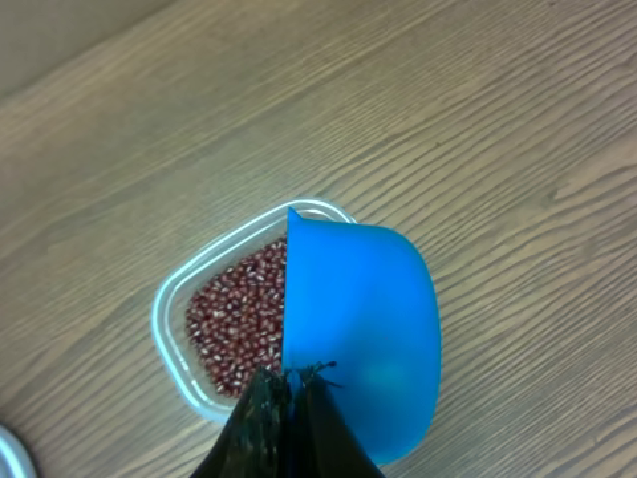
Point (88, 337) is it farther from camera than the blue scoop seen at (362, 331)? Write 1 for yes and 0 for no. 1
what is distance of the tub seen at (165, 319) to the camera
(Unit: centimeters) 29.3 cm
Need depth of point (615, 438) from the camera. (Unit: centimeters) 32.5 cm
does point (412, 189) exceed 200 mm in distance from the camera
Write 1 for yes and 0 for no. 1
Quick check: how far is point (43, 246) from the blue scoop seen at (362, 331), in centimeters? 37.5 cm
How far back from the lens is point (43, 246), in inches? 14.8 in
